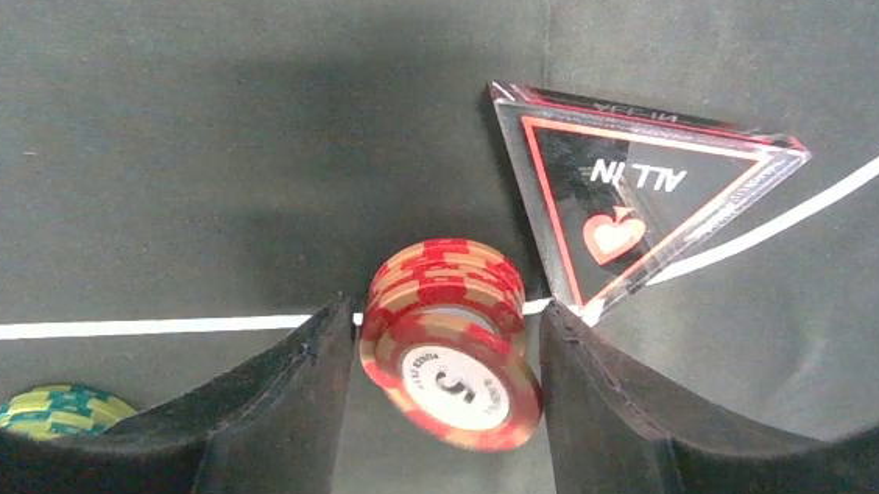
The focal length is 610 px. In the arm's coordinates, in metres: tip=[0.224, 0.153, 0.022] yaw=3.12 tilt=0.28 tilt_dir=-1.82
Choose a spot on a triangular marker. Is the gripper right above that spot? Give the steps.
Triangular marker: at (628, 186)
Spot straight below the gripper: (445, 316)
Gap right in the picture ≈ 0.041 m
Gap up in the picture ≈ 0.034 m
Picture right, in the arm's axes = (cos(yaw), sin(yaw)) = (cos(3.12), sin(3.12)) = (-1.000, 0.022)
Picture up, in the arm's axes = (-sin(yaw), cos(yaw)) = (-0.022, -1.000)
Move = gap right × picture right + gap up × picture up = 0.041 × (-1.000, 0.022) + 0.034 × (-0.022, -1.000) = (-0.042, -0.033) m
Goal = tip + move = (0.224, 0.153) + (-0.042, -0.033) = (0.182, 0.120) m
Length of the move = √((-0.042)² + (-0.033)²) = 0.053 m
Lined up (within 0.02 m)? 0.053 ≥ 0.02, so no
